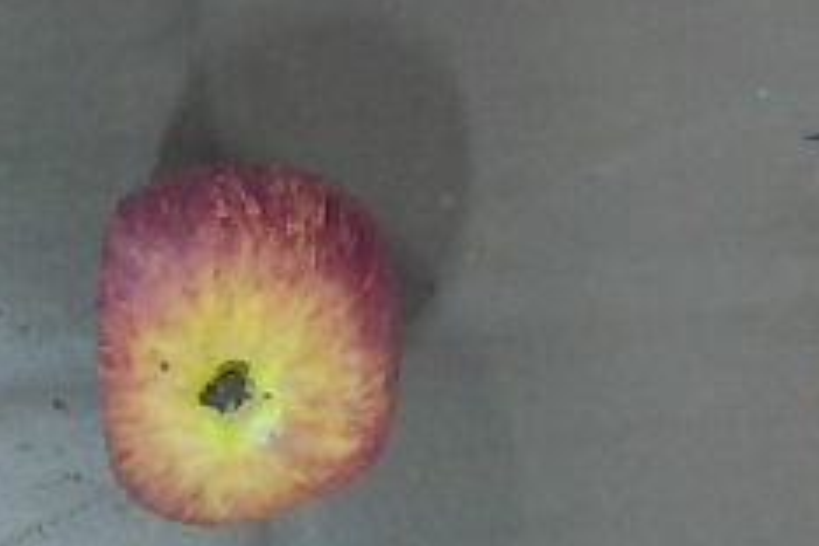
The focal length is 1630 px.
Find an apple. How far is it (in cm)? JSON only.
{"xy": [246, 316], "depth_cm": 30.2}
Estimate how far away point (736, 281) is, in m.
0.365
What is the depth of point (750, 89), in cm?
35.9
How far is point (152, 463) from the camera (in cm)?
30.4
